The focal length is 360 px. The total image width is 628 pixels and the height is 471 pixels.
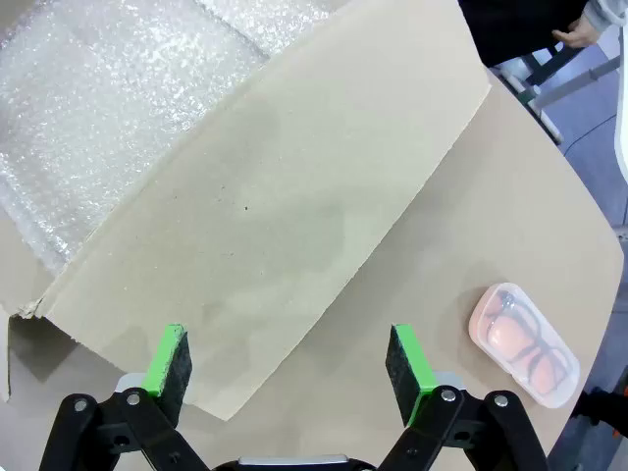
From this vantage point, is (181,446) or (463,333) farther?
(463,333)

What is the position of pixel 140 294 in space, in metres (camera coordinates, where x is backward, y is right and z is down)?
(-0.146, -0.078, 0.024)

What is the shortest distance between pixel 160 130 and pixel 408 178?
176mm

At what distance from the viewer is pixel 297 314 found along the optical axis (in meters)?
0.205

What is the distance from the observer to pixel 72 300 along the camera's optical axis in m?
0.127

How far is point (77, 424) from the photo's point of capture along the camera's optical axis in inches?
2.76

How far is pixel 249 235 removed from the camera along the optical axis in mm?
173

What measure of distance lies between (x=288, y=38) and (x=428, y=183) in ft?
0.540

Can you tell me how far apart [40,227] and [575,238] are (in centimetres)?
51.2

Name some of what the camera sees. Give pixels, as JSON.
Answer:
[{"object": "pale pink glasses case", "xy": [519, 342]}]

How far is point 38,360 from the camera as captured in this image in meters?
0.194

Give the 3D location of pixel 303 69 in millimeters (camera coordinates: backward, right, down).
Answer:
(-165, -6, -87)

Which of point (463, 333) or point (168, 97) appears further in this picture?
point (463, 333)

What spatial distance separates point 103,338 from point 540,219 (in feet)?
1.255

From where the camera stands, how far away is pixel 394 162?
21.8 cm

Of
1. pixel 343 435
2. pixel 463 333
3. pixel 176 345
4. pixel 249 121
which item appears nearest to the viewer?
pixel 176 345

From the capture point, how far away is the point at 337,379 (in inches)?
9.78

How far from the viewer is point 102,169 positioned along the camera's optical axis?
215 millimetres
